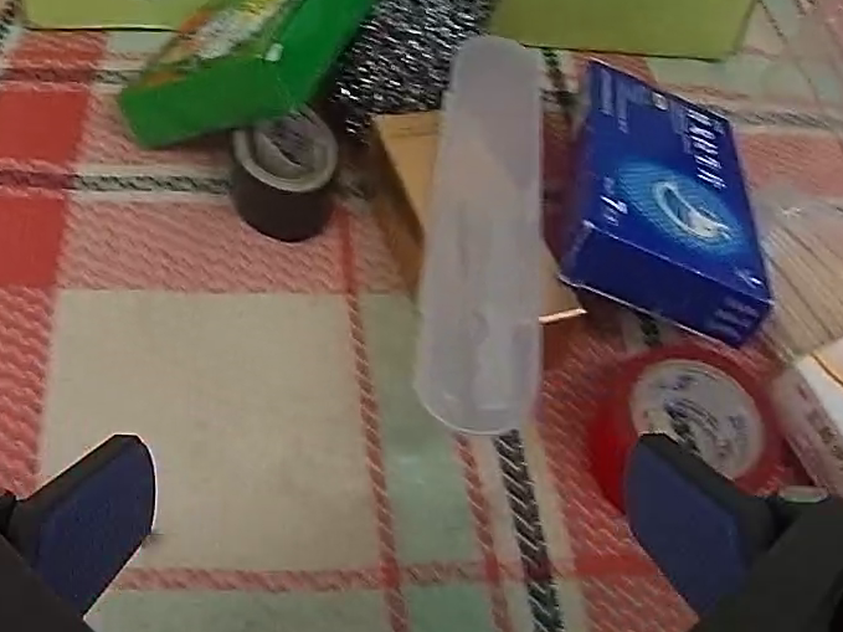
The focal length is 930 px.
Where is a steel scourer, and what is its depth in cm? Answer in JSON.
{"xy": [420, 36], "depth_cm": 27.7}
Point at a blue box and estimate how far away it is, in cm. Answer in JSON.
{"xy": [662, 204], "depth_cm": 24.0}
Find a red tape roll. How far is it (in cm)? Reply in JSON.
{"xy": [693, 415], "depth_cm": 21.2}
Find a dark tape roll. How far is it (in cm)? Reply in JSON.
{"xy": [286, 173], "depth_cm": 25.1}
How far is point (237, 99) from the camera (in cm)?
24.8
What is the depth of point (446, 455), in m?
0.215
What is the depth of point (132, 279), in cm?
24.0
